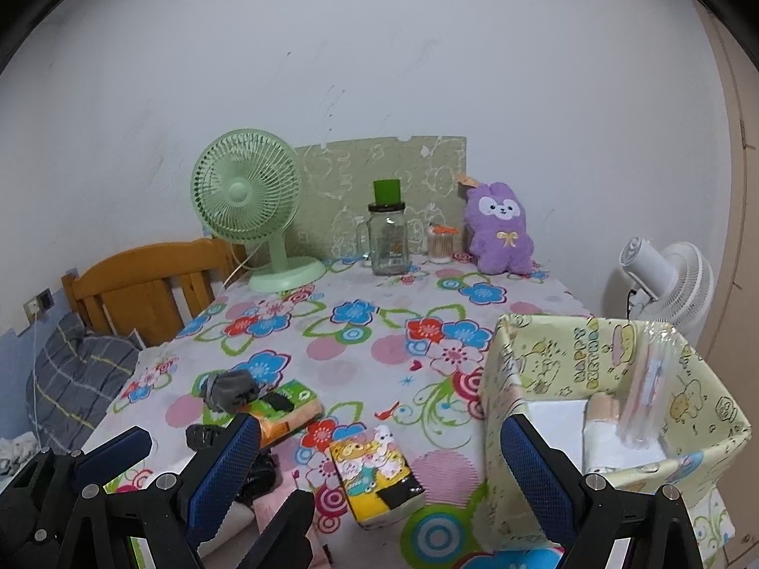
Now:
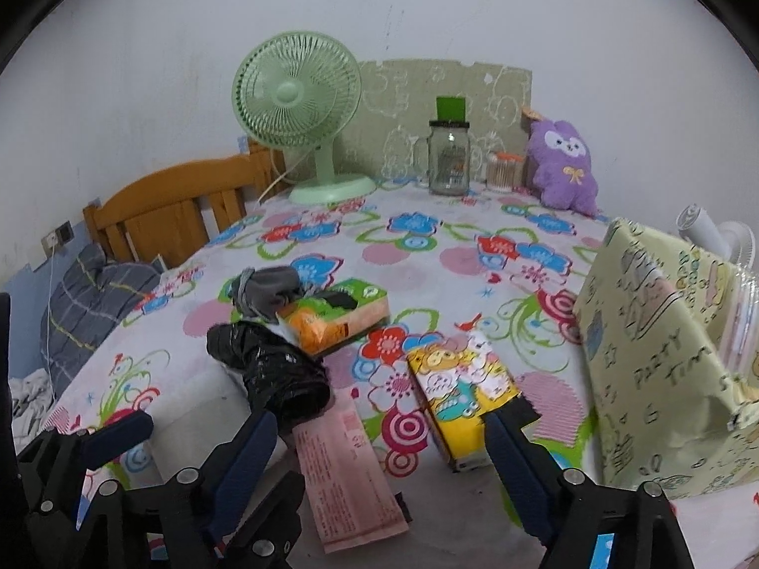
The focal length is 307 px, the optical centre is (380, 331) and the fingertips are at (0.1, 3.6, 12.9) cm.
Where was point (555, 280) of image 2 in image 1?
[473, 358]
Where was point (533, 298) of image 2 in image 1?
[448, 381]
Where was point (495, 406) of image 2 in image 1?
[389, 484]
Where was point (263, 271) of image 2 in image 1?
[225, 376]
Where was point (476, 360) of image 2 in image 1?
[379, 449]
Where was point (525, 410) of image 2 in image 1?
[413, 486]
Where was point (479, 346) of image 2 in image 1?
[382, 438]
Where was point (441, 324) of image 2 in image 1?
[364, 415]
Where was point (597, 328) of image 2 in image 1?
[488, 411]
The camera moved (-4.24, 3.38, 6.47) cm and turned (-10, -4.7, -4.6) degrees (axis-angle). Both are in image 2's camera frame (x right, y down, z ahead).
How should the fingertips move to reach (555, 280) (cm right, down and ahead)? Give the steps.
In image 1: (473, 358)
Lens distortion: too large to triangulate
Depth by eye ≈ 27.6 cm
Right of the camera ≈ 18.0 cm
Down from the camera ≈ -5.3 cm
Offset = (right, down, depth) - fingertips = (18.0, -5.3, 27.6) - (0.1, 3.6, 12.9) = (17.9, -8.9, 14.7) cm
Would the fingertips close on that exact spot? no
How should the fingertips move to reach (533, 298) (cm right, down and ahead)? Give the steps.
In image 1: (448, 381)
Lens distortion: too large to triangulate
Depth by eye ≈ 25.4 cm
Right of the camera ≈ 14.0 cm
Down from the camera ≈ -3.0 cm
Offset = (right, down, depth) - fingertips = (14.0, -3.0, 25.4) - (0.1, 3.6, 12.9) = (13.9, -6.6, 12.5) cm
Would the fingertips close on that exact spot? no
